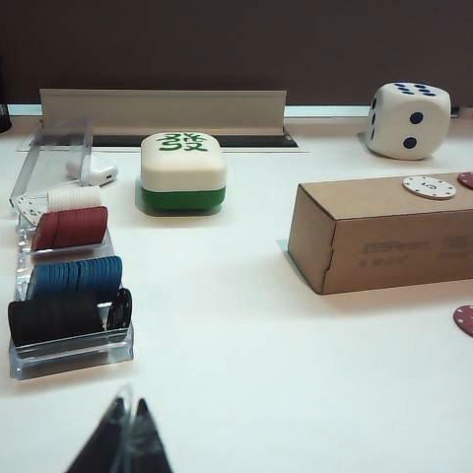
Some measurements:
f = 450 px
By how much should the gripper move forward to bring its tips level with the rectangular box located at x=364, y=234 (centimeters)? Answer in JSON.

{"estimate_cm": 22.2}

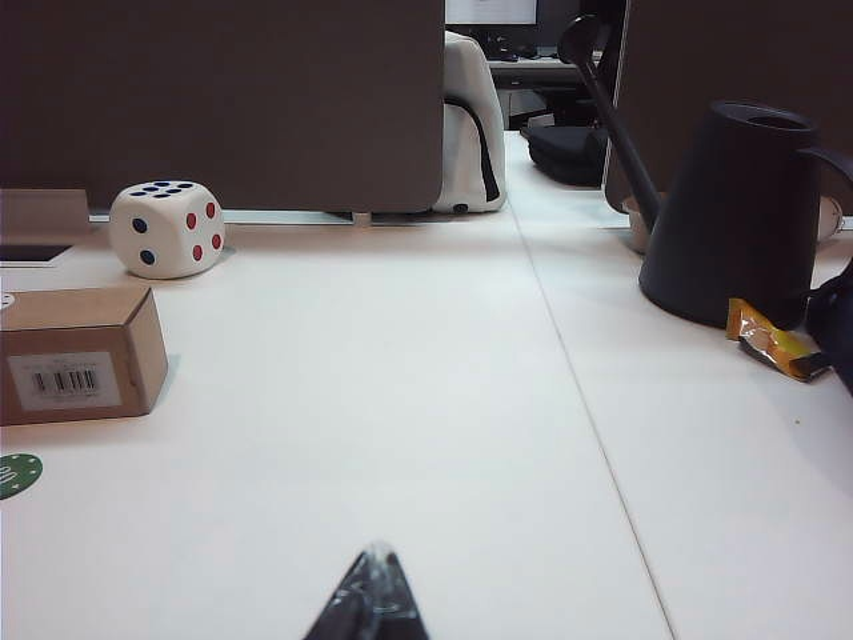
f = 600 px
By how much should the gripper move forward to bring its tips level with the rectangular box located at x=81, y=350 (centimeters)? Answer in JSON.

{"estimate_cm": 24.2}

